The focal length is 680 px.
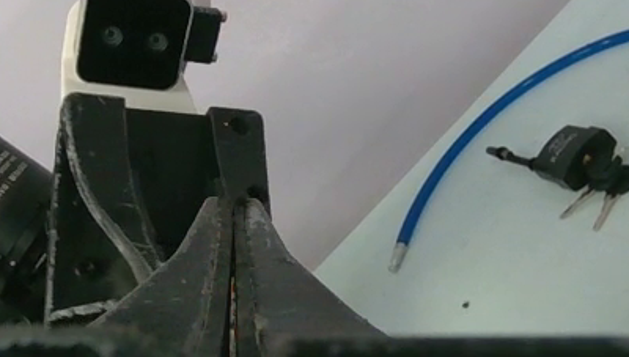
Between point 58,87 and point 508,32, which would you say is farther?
point 508,32

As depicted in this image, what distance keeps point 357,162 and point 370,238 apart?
125mm

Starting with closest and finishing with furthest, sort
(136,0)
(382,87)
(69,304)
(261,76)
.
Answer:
1. (69,304)
2. (136,0)
3. (261,76)
4. (382,87)

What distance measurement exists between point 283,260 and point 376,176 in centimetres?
77.0

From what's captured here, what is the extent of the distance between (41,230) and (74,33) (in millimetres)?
93

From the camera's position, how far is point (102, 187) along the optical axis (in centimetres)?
20.5

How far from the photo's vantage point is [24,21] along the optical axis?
68.8 centimetres

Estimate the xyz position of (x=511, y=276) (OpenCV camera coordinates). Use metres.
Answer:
(0.160, 0.079, 0.586)

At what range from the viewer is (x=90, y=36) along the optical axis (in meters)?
0.251

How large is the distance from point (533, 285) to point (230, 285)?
50.2 cm

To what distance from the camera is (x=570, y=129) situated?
61.9cm

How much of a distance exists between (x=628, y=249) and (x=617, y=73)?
0.220 m

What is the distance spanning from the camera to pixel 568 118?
67.8cm

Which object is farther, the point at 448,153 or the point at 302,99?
the point at 302,99

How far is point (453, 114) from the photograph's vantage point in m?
0.888

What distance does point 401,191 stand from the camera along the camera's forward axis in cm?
79.0

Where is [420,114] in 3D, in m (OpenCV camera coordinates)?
(0.131, -0.083, 0.874)

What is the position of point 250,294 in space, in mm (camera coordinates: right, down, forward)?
(-9, 16, 92)

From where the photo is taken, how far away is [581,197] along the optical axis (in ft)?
1.937

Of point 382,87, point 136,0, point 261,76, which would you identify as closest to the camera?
point 136,0

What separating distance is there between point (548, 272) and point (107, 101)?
0.429 m

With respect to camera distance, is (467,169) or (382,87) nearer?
(467,169)

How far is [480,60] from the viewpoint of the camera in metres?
0.884
